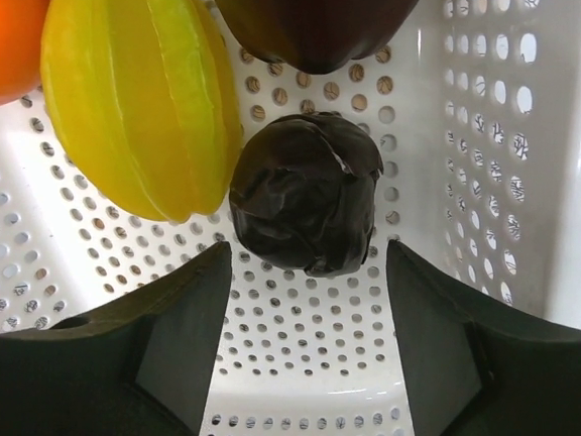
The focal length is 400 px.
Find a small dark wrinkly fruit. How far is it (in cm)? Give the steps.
Position in the image: (302, 197)
Endpoints: (232, 180), (373, 201)
Size in the image = sqrt((373 - 232)^2 + (201 - 180)^2) = 143 px
Real size ≈ 4.6 cm
Depth = focal length * real size / size in the image = 400 * 4.6 / 143 = 12.9 cm
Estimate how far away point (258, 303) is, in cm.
21.5
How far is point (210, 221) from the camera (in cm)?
19.5
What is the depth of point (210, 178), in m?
0.13
